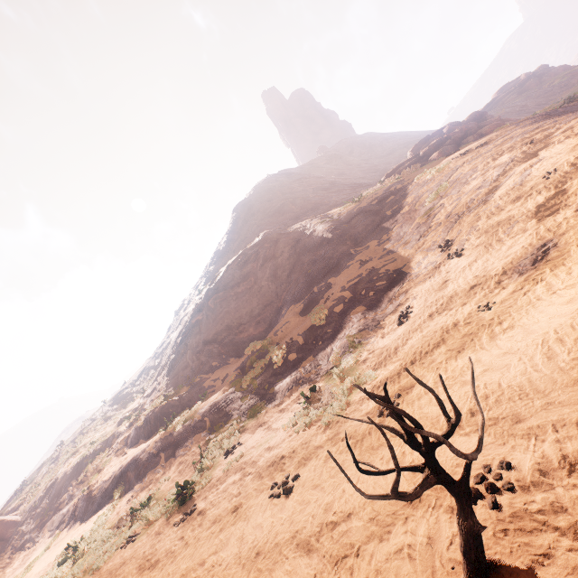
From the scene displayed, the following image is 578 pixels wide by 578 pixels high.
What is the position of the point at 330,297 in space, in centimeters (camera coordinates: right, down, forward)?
(208, 43, 1434)

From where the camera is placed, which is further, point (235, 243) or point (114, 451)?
point (235, 243)

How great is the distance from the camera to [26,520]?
75.0ft

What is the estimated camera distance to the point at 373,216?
1789 cm

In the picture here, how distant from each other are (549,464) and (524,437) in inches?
18.1

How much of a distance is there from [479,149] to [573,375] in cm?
1446

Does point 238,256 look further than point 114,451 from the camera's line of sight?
Yes

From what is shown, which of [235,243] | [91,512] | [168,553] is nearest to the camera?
[168,553]

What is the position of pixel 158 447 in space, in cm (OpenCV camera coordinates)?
(-678, 824, 1502)

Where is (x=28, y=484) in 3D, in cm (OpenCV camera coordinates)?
(-2810, 2109, 3117)

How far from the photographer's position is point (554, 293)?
5414 mm

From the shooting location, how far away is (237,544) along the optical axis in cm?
546

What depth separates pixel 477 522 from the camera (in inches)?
101

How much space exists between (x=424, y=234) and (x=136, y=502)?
17281 millimetres

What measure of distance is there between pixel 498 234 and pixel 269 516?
9.43 meters

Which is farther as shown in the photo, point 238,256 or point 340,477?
point 238,256

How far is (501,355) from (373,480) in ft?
10.3

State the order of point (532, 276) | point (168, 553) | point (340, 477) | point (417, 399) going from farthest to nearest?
1. point (168, 553)
2. point (532, 276)
3. point (417, 399)
4. point (340, 477)

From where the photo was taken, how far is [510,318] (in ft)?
18.9

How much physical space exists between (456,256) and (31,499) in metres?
38.5

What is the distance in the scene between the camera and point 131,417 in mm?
24188

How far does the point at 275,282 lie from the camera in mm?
22047

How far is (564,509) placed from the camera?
2.65 metres
